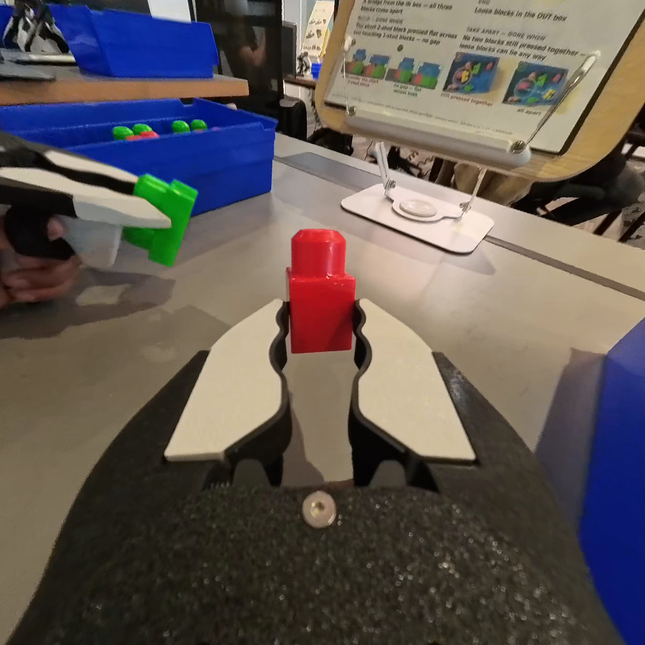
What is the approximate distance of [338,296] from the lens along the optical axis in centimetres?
12.6

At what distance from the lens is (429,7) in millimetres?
296

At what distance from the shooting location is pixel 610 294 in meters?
0.337

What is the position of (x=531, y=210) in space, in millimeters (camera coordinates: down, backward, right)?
(-541, -1311, 1012)

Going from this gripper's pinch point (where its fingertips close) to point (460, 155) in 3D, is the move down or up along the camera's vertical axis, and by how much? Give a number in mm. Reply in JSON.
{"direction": "up", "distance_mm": 177}

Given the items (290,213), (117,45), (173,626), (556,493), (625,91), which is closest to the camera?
(173,626)

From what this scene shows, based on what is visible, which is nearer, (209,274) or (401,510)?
(401,510)

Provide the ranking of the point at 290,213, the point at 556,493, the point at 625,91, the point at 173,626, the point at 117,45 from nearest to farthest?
1. the point at 173,626
2. the point at 556,493
3. the point at 625,91
4. the point at 290,213
5. the point at 117,45

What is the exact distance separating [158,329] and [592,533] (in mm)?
328

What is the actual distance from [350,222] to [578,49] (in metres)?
0.278

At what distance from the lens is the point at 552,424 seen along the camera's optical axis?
0.677ft

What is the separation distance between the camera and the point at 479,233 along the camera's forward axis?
420mm

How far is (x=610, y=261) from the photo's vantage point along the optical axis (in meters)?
0.398

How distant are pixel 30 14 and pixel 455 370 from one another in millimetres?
1578

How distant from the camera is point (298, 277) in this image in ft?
0.412

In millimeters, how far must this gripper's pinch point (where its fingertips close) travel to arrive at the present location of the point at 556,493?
193

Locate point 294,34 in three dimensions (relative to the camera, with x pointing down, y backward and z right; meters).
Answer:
(-2.096, -1.969, -0.202)

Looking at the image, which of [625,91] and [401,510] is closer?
[401,510]

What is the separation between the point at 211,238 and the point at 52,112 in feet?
0.921

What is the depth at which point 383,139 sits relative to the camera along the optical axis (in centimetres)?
33.9

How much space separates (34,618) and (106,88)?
0.857 metres

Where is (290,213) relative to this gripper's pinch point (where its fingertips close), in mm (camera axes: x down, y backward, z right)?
(-162, -283, -51)

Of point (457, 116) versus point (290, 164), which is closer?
point (457, 116)

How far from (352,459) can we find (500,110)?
14.54 inches

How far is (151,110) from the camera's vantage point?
17.59 inches

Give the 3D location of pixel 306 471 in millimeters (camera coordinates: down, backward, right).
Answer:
(94, -171, -10)

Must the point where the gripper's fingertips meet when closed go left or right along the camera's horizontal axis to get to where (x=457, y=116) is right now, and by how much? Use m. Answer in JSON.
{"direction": "right", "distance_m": 0.150}
